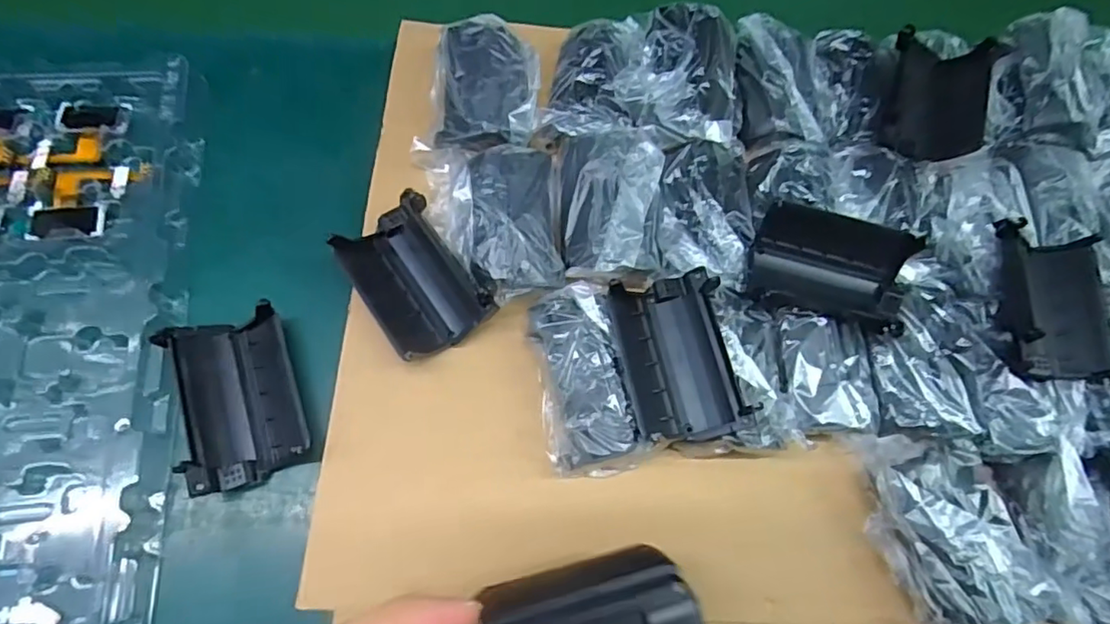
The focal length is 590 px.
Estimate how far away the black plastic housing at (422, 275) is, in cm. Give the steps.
Edges: (378, 218), (460, 342)
Actual span: about 6.8 cm
Apparent span = sqrt((460 - 378)^2 + (342 - 218)^2) = 149 px
Depth = focal length * actual span / apparent span = 590 * 6.8 / 149 = 26.9 cm
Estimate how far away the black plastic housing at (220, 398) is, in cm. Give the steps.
Edges: (209, 325), (250, 487)
Actual span: about 7.1 cm
Apparent span = sqrt((250 - 209)^2 + (487 - 325)^2) = 167 px
Depth = focal length * actual span / apparent span = 590 * 7.1 / 167 = 25.1 cm
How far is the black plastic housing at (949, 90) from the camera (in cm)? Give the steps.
Edges: (985, 38), (957, 157)
Actual span: about 6.4 cm
Apparent span = sqrt((985 - 957)^2 + (157 - 38)^2) = 122 px
Depth = focal length * actual span / apparent span = 590 * 6.4 / 122 = 31.0 cm
